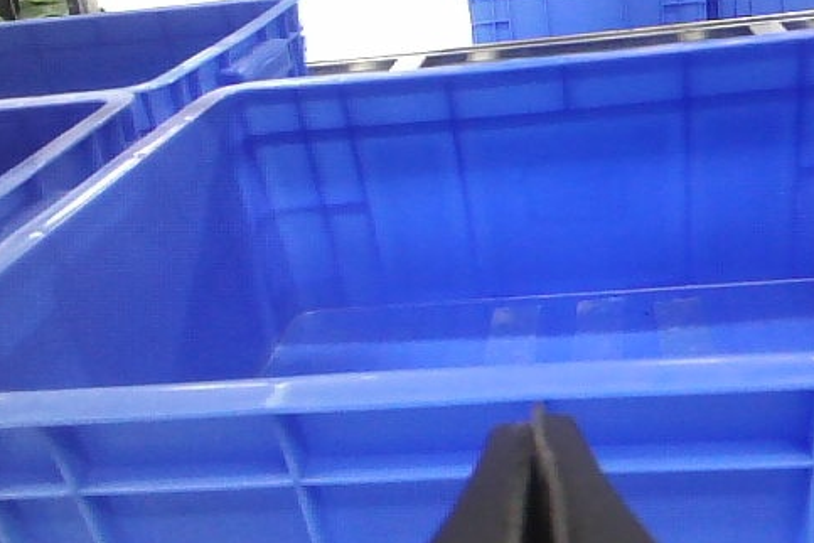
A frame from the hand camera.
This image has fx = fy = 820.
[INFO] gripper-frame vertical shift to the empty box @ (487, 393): 3.2 centimeters down
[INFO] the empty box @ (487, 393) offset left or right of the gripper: 1.0 centimeters left
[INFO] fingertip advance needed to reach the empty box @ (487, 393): 8.0 centimeters
